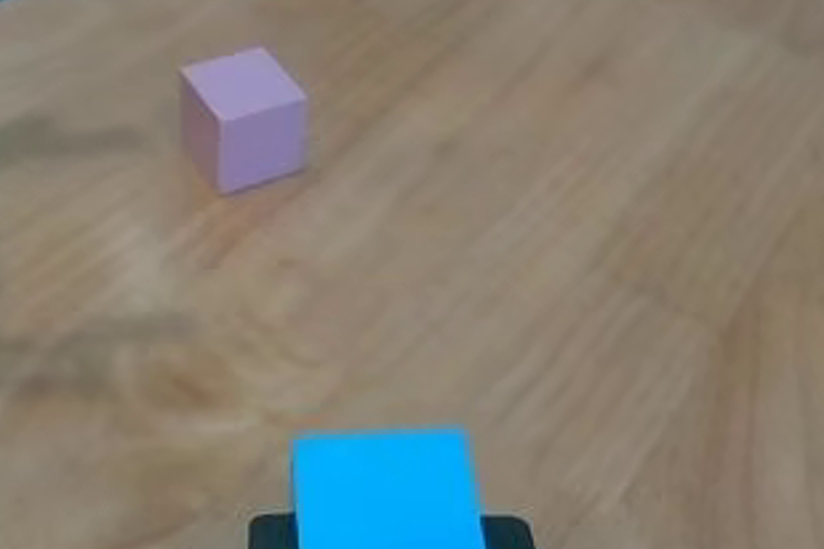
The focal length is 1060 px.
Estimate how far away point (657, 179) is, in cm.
35.4
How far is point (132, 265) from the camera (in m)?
0.310
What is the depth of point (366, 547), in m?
0.163
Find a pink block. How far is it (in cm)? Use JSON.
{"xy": [246, 107], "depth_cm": 31.7}
